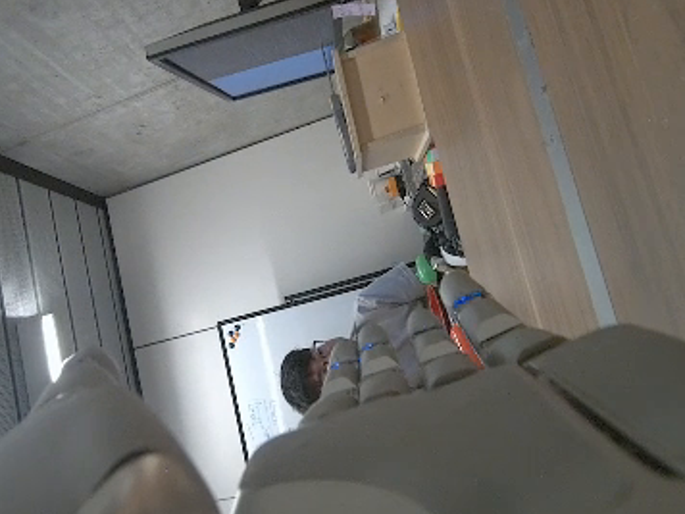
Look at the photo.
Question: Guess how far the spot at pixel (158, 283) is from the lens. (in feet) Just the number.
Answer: 7.5

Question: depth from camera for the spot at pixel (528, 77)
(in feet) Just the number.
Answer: 0.9

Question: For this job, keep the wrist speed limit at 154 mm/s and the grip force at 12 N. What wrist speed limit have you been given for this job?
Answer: The wrist speed limit is 154 mm/s.

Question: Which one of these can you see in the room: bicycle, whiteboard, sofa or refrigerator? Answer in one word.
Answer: Whiteboard

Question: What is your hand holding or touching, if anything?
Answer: It appears to be touching a red and green object by the fingers.

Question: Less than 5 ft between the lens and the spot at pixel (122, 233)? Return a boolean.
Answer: false

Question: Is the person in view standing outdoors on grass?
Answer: No, the person is indoors in a room.

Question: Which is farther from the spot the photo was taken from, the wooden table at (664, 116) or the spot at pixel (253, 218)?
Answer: spot at pixel (253, 218)

